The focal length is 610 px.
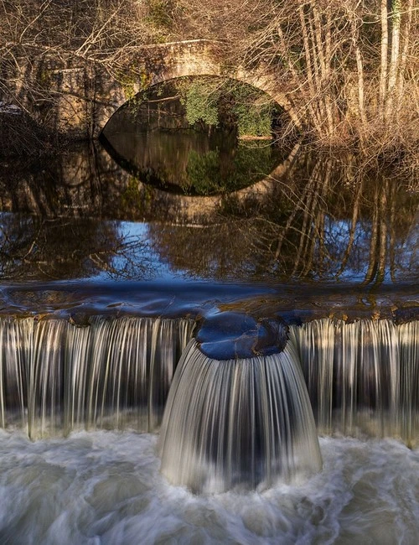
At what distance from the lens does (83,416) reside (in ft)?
16.2

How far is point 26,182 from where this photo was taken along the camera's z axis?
37.3ft

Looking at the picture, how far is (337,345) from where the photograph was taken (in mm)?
4820

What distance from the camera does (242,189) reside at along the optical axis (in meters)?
10.9

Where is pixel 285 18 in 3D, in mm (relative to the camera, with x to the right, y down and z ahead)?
(1440, -4812, 11539)

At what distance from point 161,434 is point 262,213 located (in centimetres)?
490

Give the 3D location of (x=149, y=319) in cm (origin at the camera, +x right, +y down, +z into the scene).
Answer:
(-49, 39, 495)

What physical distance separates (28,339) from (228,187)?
6900 mm

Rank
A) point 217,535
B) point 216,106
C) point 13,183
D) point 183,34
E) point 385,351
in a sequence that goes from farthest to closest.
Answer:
point 216,106 > point 183,34 > point 13,183 > point 385,351 > point 217,535

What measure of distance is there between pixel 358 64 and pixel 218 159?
390 centimetres

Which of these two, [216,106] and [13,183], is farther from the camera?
[216,106]

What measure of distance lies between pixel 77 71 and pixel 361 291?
506 inches

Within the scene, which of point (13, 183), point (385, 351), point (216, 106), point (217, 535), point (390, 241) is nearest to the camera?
point (217, 535)

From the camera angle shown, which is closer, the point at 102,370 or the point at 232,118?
the point at 102,370

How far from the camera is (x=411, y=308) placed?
5.01 metres

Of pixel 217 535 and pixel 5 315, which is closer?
pixel 217 535

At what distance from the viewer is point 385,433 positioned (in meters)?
4.84

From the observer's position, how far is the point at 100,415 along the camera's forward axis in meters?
4.95

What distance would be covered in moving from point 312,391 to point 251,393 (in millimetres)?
936

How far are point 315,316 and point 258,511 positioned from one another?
5.27 ft

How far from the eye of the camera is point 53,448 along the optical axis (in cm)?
475

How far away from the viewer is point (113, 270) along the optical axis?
6.40 meters

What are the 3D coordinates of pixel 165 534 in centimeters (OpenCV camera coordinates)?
(-29, 170, 395)
